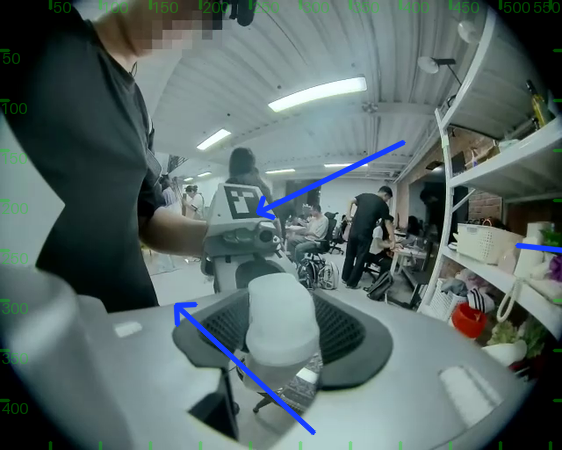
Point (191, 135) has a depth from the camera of 2.53 m.
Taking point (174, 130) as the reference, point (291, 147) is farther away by 1.19 m.
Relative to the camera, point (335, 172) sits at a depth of 4.31 m.
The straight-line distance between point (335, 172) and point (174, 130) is 4.84 m.
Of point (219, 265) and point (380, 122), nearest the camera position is point (219, 265).
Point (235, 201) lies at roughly 0.16 m from the camera.
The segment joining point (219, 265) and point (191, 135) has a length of 3.90 m.
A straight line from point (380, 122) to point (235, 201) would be 3.01 m long.
